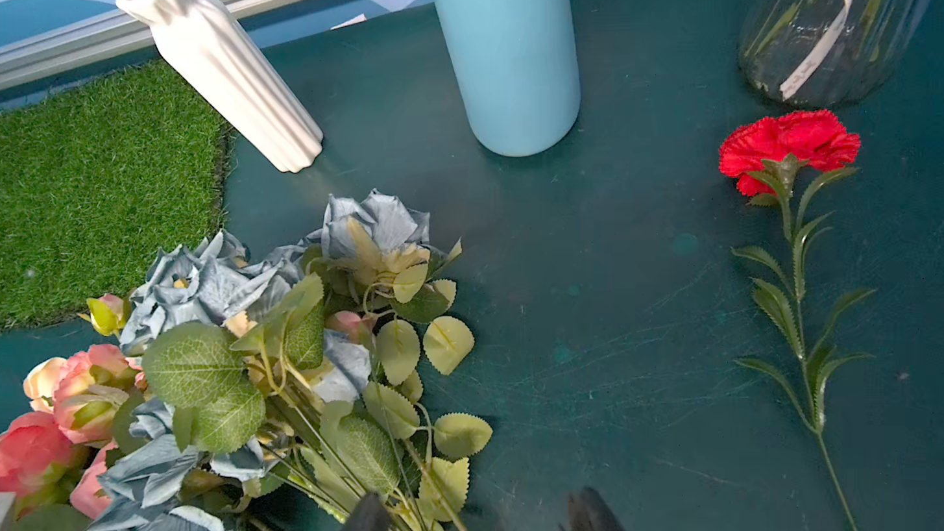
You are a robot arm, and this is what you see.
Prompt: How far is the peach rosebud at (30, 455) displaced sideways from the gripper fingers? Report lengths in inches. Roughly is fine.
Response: 14 in to the left

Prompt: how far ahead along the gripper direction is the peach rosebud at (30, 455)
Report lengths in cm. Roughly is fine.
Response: 18 cm

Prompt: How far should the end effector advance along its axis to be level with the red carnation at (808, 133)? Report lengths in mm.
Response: 224 mm

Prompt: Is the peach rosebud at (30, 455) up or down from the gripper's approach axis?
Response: down

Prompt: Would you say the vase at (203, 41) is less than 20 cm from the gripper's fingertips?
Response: no

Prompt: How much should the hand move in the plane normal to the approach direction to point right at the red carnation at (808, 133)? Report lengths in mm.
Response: 214 mm to the right, 40 mm up

